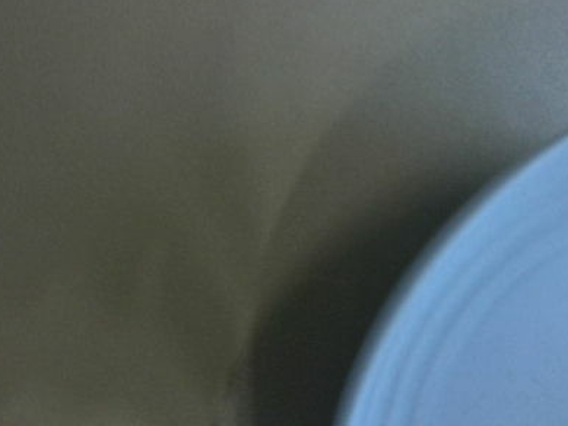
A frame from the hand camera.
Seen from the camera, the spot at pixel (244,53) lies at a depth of 17 centimeters.
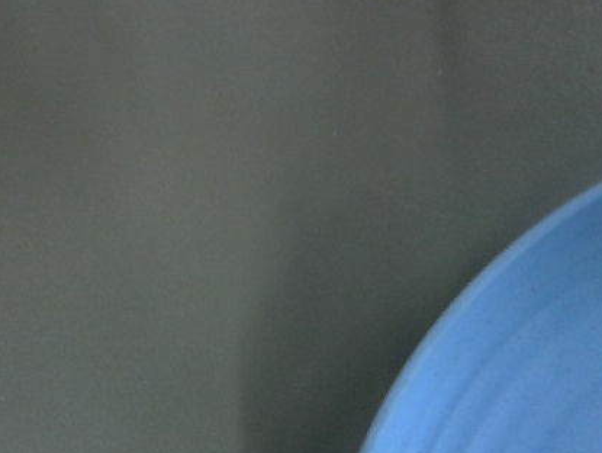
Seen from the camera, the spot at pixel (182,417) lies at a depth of 16 centimeters.
